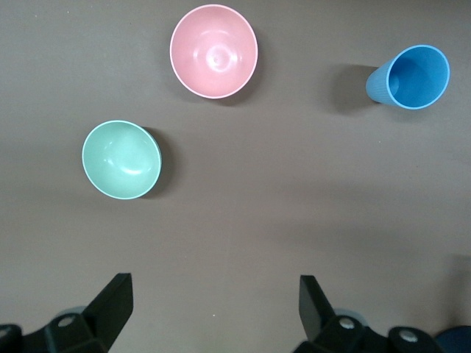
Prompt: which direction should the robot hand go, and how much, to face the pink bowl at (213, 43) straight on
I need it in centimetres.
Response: left by 2.5 cm, up by 24.4 cm

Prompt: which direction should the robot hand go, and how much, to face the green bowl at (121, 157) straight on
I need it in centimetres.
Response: left by 19.9 cm, up by 5.4 cm

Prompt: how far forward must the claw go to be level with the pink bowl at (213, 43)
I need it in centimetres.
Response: 33.5 cm

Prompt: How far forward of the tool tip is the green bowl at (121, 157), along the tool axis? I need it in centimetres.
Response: 37.2 cm

